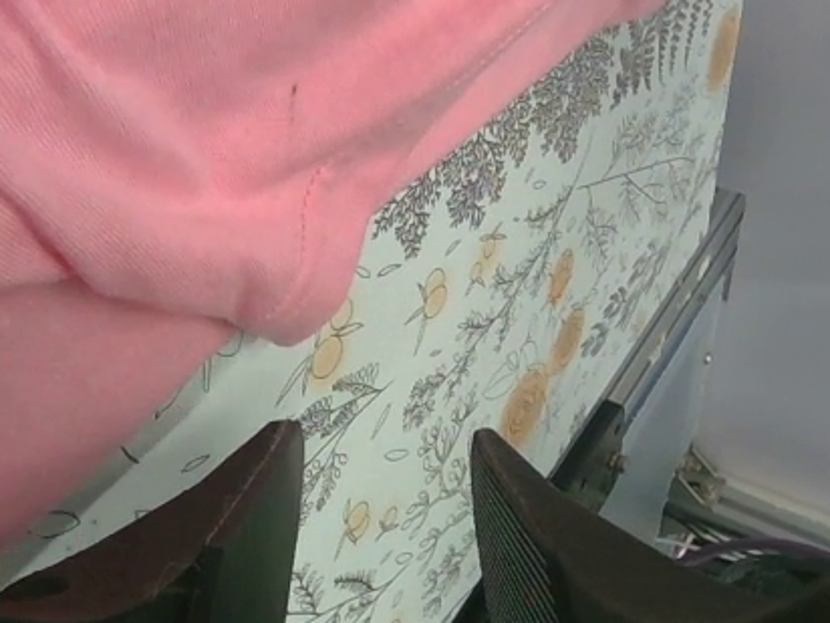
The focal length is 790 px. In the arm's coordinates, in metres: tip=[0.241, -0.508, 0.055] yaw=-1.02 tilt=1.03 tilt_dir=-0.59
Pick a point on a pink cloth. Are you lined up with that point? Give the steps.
Pink cloth: pixel (95, 109)
Spot straight below the gripper: (237, 386)
Gap right in the image ≈ -0.039 m
Gap up in the image ≈ 0.067 m
Image right, in the arm's axes = (cos(yaw), sin(yaw)) = (cos(-1.02), sin(-1.02)) = (0.523, -0.852)
Image up, in the arm's axes = (-sin(yaw), cos(yaw)) = (0.852, 0.523)
Move = gap right × image right + gap up × image up = -0.039 × (0.523, -0.852) + 0.067 × (0.852, 0.523) = (0.037, 0.068) m
Target = tip + move = (0.241, -0.508) + (0.037, 0.068) = (0.278, -0.440) m
Distance to move = √(0.037² + 0.068²) = 0.077 m
Lined up (within 0.02 m)? 0.077 ≥ 0.02, so no
